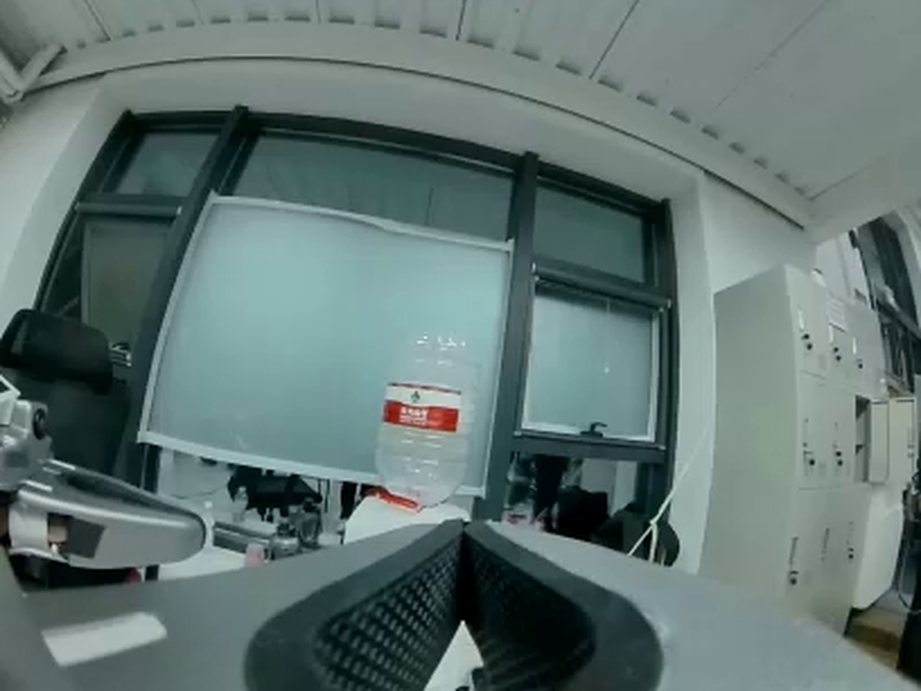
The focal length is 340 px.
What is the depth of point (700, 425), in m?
1.366
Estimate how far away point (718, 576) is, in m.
1.055
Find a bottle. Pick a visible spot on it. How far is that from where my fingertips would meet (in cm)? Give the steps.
Where the fingertips would meet: at (442, 520), depth ~ 10.7 cm
Bottle: at (423, 445), depth ~ 76.5 cm
Ahead = object depth - fingertip depth = 76.5 - 10.7 = 65.8 cm
Right of the fingertips ~ -8.5 cm
Down from the fingertips ~ 14.4 cm
Total distance = sqrt(ahead**2 + right**2 + down**2) = sqrt(65.8**2 + (-8.5)**2 + 14.4**2) = 67.9 cm
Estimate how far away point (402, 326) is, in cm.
149.2
